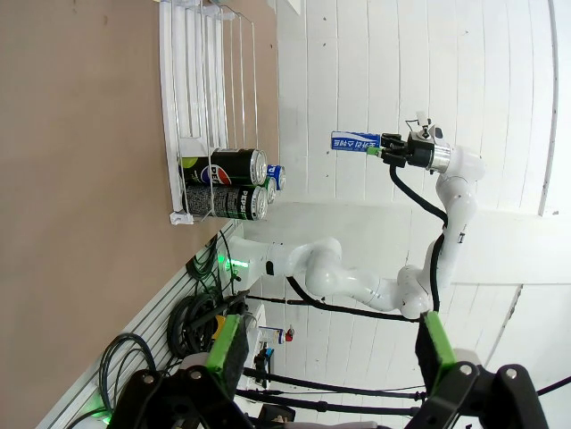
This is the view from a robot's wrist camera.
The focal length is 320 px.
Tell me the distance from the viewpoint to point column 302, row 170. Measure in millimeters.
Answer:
It's roughly 2029 mm from the lens.
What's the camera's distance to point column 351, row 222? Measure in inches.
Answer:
The depth is 78.5 in.
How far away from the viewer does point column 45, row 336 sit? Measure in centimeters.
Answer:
Point column 45, row 336 sits about 26.2 cm away.
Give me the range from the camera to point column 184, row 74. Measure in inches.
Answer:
It's about 19.1 in away.
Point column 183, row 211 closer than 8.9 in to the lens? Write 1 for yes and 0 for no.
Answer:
0
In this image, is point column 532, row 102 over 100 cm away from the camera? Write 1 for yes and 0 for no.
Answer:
1
